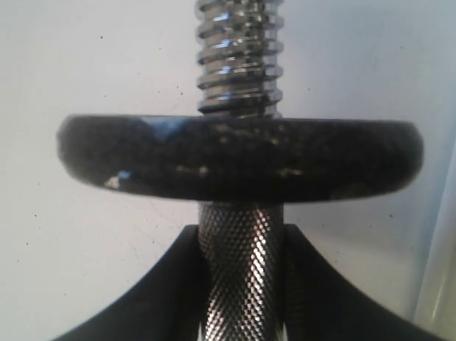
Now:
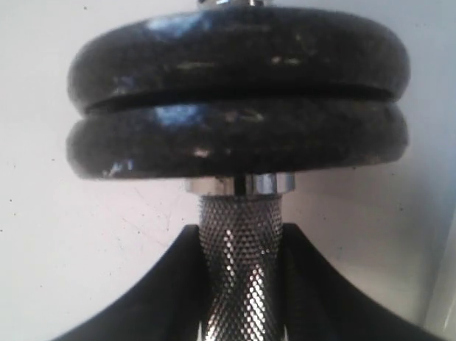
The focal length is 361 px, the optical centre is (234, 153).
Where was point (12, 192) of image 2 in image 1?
[35, 207]
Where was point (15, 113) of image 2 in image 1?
[37, 134]
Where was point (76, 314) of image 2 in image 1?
hidden
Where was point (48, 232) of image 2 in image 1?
[69, 243]
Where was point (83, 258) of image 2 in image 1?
[102, 266]
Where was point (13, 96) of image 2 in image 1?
[35, 119]
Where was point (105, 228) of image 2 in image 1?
[122, 238]
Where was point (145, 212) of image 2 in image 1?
[158, 223]
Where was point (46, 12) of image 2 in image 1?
[64, 42]
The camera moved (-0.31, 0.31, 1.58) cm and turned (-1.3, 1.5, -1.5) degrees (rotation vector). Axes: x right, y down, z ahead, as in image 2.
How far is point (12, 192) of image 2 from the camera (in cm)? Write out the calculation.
In image 1: (35, 207)
Lens distortion: small
Without the rotation = (35, 207) rotated by (1.3, -1.5, 1.5) degrees = (22, 194)
Parallax in x = 22 - 12 = 10 px
Pixels from centre = 22 - 234 = -212 px
Depth = (focal length * move right - pixels from centre * move ahead) / parallax = (361 * (-0.31) - (-212) * 1.58) / 10 = (-111.91 - (-334.96)) / 10 = 223.05 / 10 = 22.3 cm
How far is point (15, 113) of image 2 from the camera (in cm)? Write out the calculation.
In image 1: (37, 134)
Lens distortion: small
Without the rotation = (37, 134) rotated by (1.3, -1.5, 1.5) degrees = (25, 120)
Parallax in x = 25 - 15 = 10 px
Pixels from centre = 25 - 234 = -209 px
Depth = (focal length * move right - pixels from centre * move ahead) / parallax = (361 * (-0.31) - (-209) * 1.58) / 10 = (-111.91 - (-330.22)) / 10 = 218.31 / 10 = 21.8 cm
